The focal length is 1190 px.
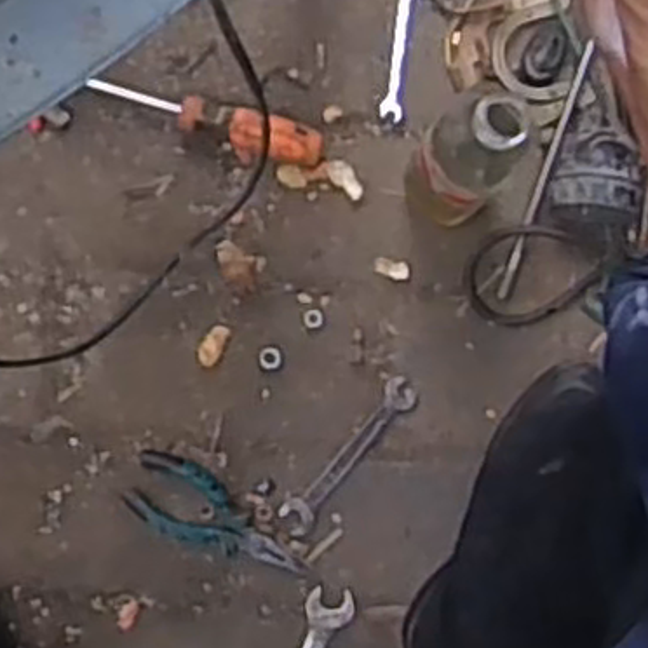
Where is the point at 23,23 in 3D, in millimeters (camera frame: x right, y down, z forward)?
(-126, -125, 520)

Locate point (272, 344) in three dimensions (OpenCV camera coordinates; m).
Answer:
(-0.040, 0.017, 0.933)

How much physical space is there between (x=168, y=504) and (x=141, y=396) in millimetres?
86

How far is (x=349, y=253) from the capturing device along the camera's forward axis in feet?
3.090

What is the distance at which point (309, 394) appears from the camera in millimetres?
933

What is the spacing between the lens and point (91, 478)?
3.015ft

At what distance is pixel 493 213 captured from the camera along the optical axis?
0.940m

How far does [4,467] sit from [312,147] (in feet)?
1.119

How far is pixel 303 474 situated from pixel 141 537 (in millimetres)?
135

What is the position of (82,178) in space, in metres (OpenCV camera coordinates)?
(-0.185, -0.110, 0.936)

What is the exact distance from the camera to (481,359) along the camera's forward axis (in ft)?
3.086

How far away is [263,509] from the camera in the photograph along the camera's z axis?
923 mm

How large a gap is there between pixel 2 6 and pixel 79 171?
16.52 inches

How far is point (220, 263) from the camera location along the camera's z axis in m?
0.932

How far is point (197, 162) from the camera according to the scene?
0.935 meters

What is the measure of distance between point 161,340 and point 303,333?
110mm

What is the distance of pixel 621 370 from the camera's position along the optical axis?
387 millimetres
